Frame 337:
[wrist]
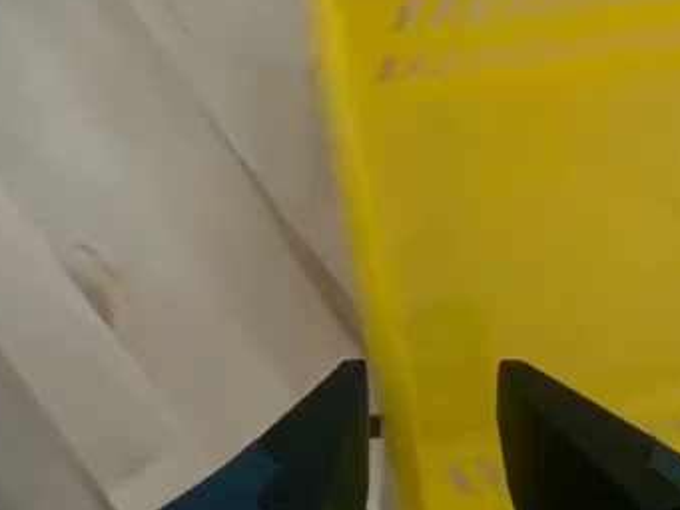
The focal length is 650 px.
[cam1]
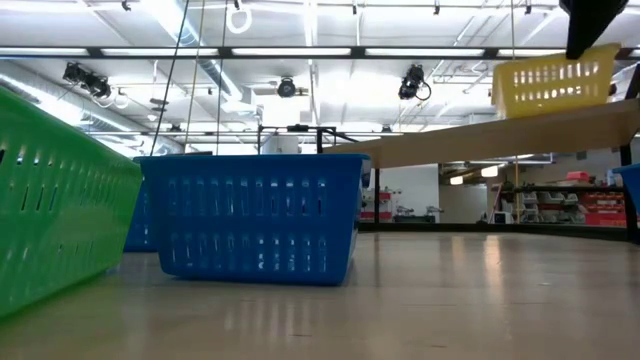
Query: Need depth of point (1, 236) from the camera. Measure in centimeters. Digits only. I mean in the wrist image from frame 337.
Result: 28.9
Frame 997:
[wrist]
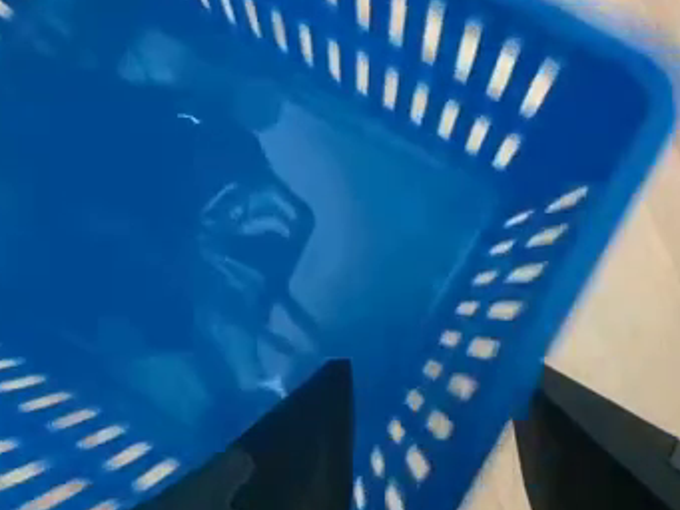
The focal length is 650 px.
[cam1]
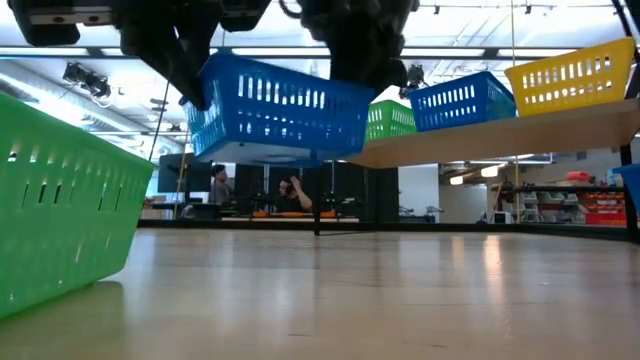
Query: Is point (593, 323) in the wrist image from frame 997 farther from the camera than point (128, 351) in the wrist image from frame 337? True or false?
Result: false
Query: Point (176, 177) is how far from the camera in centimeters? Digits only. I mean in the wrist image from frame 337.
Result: 29.8
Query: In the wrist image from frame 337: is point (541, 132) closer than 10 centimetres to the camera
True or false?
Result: false
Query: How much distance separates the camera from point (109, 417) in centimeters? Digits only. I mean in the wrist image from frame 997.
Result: 19.6
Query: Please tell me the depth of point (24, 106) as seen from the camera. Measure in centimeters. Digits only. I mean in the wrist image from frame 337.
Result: 29.2
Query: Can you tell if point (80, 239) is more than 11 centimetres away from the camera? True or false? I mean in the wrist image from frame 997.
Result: true
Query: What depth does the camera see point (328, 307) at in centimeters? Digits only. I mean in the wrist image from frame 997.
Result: 20.6
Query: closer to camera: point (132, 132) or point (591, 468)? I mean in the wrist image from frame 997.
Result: point (591, 468)
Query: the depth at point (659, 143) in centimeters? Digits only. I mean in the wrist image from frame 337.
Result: 21.9
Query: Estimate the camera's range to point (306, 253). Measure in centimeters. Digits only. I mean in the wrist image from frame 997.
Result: 20.8
